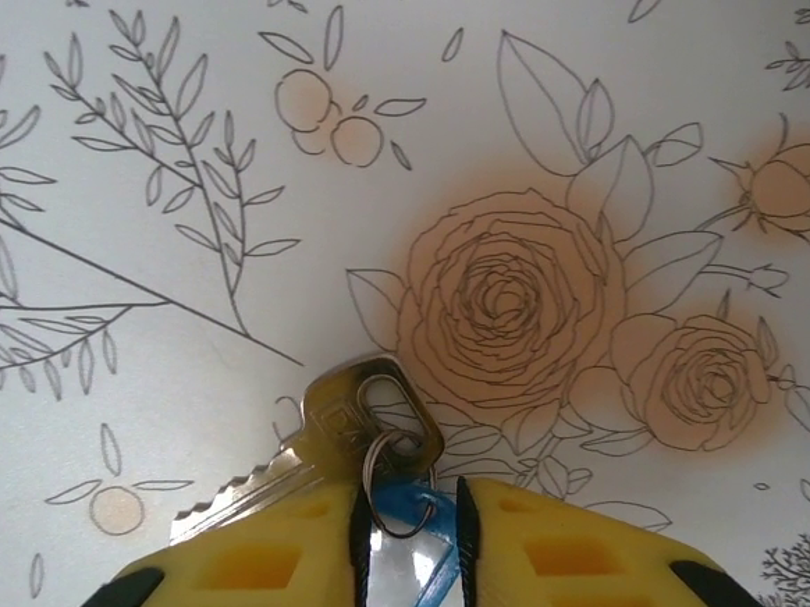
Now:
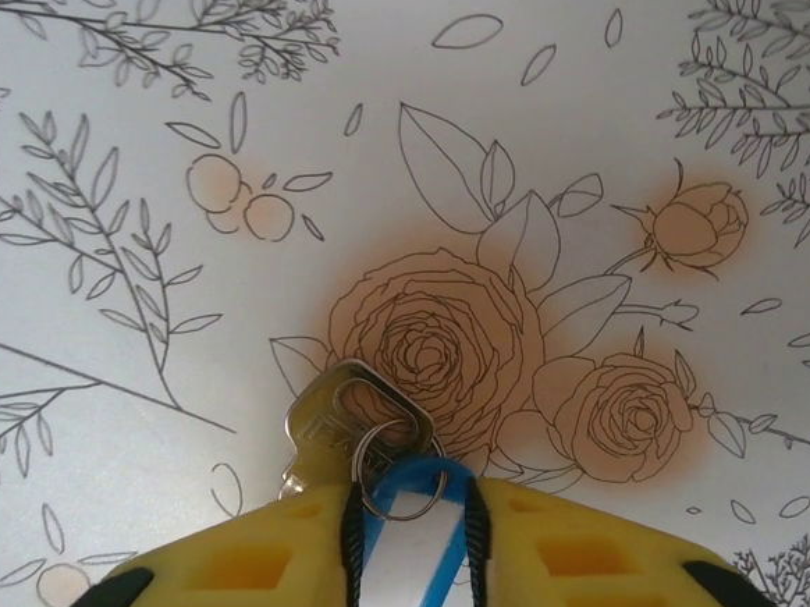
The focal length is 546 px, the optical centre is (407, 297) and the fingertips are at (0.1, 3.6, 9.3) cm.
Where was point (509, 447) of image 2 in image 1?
[580, 404]
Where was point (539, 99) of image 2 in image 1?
[646, 38]
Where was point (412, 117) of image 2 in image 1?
[513, 47]
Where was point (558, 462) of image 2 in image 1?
[629, 424]
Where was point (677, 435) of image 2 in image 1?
[752, 406]
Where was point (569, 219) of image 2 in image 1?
[665, 169]
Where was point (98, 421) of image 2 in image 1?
[164, 341]
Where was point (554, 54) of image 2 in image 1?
out of view
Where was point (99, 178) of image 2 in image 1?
[186, 86]
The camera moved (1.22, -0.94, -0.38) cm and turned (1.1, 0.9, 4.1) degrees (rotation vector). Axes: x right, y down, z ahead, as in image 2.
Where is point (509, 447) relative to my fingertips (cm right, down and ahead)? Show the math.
In image 1: (580, 404)
Lens distortion: small
Without the rotation = (580, 404) rotated by (-1.1, -0.9, -4.1) degrees = (579, 402)
Shift in x = 579 - 509 = 70 px
Pixels from centre = 579 - 407 = 172 px
Depth = (focal length * move right - pixels from centre * move ahead) / shift = (546 * 1.22 - 172 * (-0.38)) / 70 = (666.12 - (-65.36)) / 70 = 731.48 / 70 = 10.4 cm
Right of the camera = (x - centre x) * depth / focal length = (509 - 407) * 10.4 / 546 = 1.9 cm
Down from the camera = (y - centre y) * depth / focal length = (447 - 297) * 10.4 / 546 = 2.9 cm
From the fingertips = (right, down, depth) - fingertips = (1.9, 2.9, 10.4) - (0.1, 3.6, 9.3) = (1.8, -0.7, 1.1) cm
Between the fingers? maybe
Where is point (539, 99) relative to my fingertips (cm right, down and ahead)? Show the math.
In image 1: (646, 38)
Lens distortion: small
Without the rotation = (646, 38) rotated by (-1.1, -0.9, -4.1) degrees = (615, 37)
Shift in x = 615 - 539 = 76 px
Pixels from centre = 615 - 407 = 208 px
Depth = (focal length * move right - pixels from centre * move ahead) / shift = (546 * 1.22 - 208 * (-0.38)) / 76 = (666.12 - (-79.04)) / 76 = 745.16 / 76 = 9.8 cm
Right of the camera = (x - centre x) * depth / focal length = (539 - 407) * 9.8 / 546 = 2.4 cm
Down from the camera = (y - centre y) * depth / focal length = (99 - 297) * 9.8 / 546 = -3.6 cm
From the fingertips = (right, down, depth) - fingertips = (2.4, -3.6, 9.8) - (0.1, 3.6, 9.3) = (2.3, -7.2, 0.5) cm
Between the fingers? no
